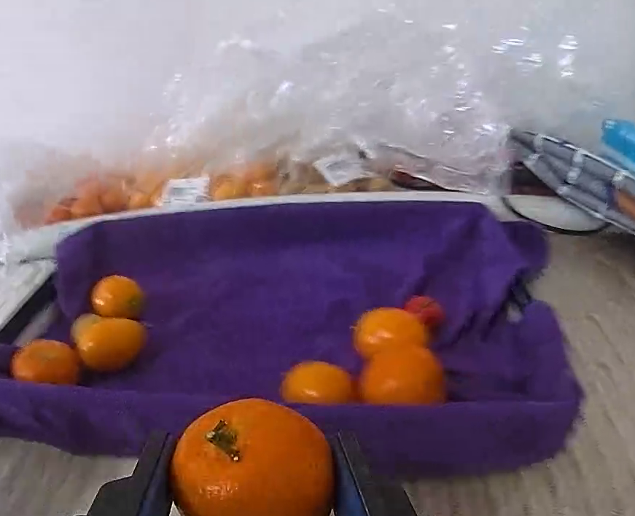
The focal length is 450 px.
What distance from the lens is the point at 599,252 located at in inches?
13.27

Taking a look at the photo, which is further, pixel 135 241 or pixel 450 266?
pixel 135 241

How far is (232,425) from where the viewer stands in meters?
0.098

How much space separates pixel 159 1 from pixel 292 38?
0.159 meters

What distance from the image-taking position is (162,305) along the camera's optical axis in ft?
0.980

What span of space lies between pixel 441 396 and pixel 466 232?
16.2cm

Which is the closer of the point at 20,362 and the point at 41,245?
the point at 20,362

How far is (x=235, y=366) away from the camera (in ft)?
0.790

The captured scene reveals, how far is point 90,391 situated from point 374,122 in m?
0.340

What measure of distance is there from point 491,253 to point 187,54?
0.391 metres

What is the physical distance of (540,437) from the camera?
162 mm

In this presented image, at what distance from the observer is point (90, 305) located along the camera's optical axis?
30.4cm

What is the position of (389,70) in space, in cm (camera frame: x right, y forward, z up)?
(7.7, 42.4, 19.1)

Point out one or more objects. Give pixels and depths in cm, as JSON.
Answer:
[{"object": "purple towel", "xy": [317, 264], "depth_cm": 32.2}]

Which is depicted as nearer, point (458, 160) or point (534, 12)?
point (458, 160)

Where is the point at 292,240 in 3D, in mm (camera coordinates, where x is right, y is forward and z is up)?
(-19, 348, 13)

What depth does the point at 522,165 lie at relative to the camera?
39.5cm

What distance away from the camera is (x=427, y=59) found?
384 millimetres
